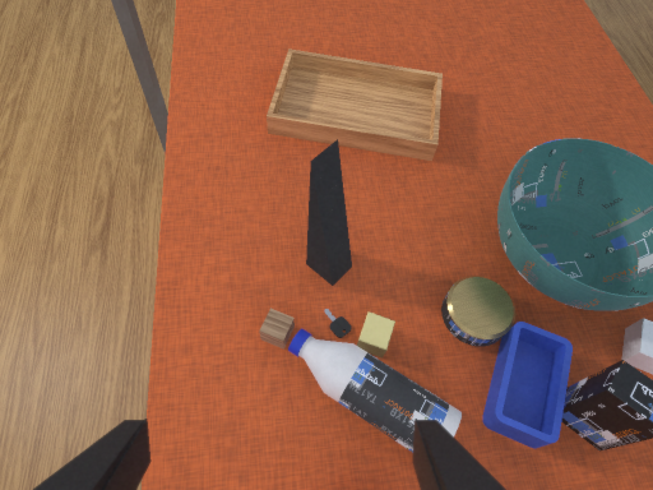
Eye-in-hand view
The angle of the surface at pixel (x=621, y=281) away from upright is 45°.
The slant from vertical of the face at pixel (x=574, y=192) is 37°.
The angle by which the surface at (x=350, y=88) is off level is 0°.
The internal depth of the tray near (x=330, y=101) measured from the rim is 3 centimeters.
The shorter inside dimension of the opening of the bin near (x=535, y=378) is 5 centimeters.
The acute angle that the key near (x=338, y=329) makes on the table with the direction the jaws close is 51°.
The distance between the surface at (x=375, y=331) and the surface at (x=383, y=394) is 9 centimeters.
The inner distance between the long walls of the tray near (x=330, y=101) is 15 centimeters.
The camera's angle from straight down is 31°.
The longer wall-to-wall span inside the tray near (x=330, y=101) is 25 centimeters.
